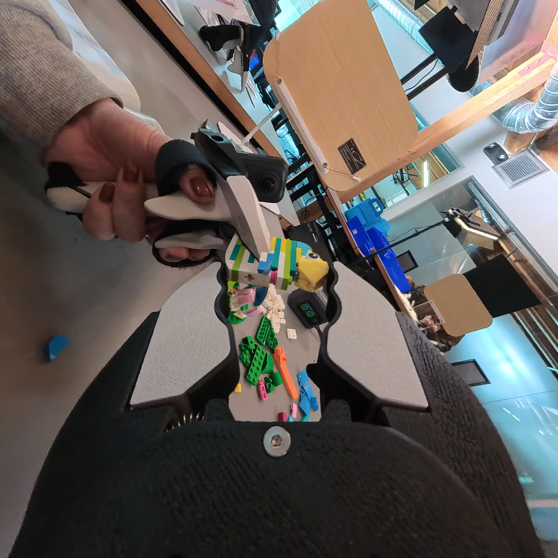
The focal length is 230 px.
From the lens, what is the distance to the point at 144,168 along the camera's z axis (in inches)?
6.15

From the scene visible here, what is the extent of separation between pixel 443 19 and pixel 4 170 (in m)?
1.020

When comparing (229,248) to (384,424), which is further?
(229,248)

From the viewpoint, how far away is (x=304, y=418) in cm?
31.8

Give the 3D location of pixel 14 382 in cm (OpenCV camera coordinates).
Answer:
(-14.0, 5.5, 12.4)

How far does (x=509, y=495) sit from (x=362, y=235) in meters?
2.002

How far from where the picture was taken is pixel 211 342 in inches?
3.07

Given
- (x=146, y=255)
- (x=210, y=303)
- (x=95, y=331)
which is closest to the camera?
(x=210, y=303)

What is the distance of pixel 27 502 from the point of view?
11.1 centimetres

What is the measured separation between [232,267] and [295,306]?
13.03 inches

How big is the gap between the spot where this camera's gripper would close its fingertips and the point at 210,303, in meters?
0.059

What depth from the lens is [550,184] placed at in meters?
2.882

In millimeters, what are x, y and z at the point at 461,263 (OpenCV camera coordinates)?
(2551, -217, 3264)

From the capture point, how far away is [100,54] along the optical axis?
299 millimetres

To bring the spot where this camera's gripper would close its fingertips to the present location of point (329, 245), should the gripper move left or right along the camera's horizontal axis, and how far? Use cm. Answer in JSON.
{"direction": "right", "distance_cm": 55.1}

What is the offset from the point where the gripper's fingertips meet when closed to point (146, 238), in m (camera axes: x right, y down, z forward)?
(-0.134, -0.033, 0.093)

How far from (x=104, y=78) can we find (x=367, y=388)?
423mm

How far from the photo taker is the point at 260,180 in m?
0.238

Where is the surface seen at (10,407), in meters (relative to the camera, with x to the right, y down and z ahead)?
(-0.137, 0.066, 0.119)

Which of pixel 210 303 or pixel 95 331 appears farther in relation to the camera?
pixel 95 331

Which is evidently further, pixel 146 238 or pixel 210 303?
pixel 146 238

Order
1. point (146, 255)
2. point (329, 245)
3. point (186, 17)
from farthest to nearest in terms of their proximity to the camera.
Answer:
point (329, 245) > point (186, 17) > point (146, 255)

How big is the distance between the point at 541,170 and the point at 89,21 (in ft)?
14.859

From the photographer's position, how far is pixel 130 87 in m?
0.310

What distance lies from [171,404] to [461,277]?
174.3 centimetres

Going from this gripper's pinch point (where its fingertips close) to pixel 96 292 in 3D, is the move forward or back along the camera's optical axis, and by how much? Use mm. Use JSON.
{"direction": "forward", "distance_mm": 32}

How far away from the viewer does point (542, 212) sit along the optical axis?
288.0 centimetres
